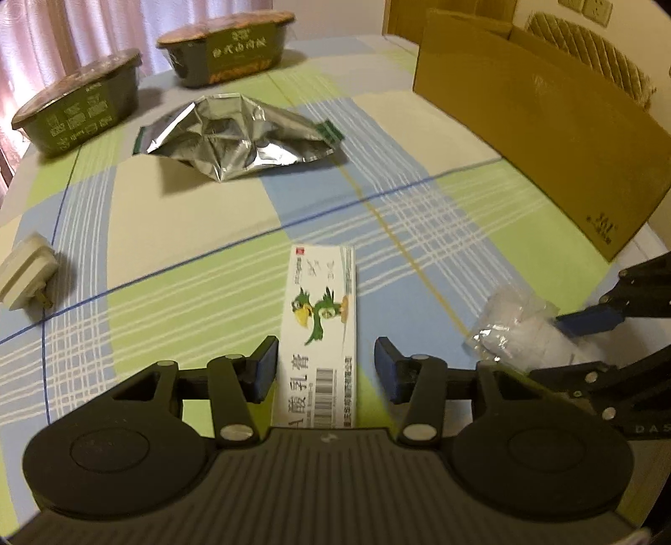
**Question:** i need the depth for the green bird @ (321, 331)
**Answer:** Approximately 149 mm.

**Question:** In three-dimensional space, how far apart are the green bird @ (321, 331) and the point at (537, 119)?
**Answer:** Roughly 288 mm in a straight line.

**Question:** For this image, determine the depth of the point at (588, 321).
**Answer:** Its depth is about 147 mm.

